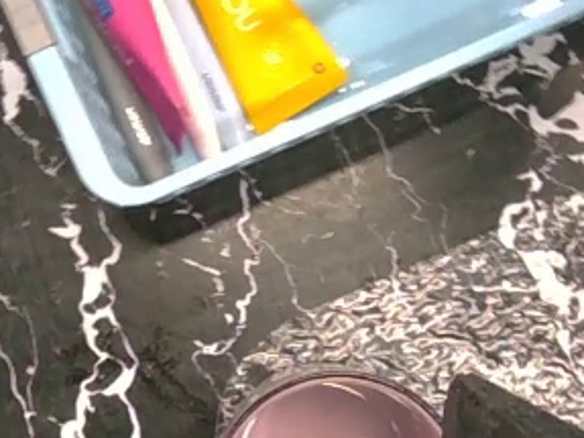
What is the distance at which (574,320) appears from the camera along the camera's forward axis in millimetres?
395

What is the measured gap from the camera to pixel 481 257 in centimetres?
39.5

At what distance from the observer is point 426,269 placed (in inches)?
15.49

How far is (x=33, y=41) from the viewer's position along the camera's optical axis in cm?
30.9

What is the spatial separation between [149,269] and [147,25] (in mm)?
104

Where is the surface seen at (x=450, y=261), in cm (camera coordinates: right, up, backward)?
(6.8, -1.9, -39.5)

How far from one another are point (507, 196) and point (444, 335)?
0.218ft

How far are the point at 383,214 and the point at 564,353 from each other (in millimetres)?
99

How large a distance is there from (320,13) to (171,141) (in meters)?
0.09

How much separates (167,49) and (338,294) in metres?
0.13

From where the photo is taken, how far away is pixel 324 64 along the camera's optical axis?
1.255 ft

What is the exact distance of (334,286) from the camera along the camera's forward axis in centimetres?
39.1

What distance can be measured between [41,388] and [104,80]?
0.14 meters

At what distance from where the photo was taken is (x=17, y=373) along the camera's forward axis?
1.245 ft

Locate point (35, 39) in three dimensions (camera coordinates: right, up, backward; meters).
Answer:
(-0.091, 0.063, -0.309)

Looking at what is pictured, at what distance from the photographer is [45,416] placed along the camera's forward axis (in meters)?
0.38

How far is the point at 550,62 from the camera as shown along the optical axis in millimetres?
406

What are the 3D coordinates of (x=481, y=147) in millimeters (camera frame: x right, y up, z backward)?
(81, 30, -401)
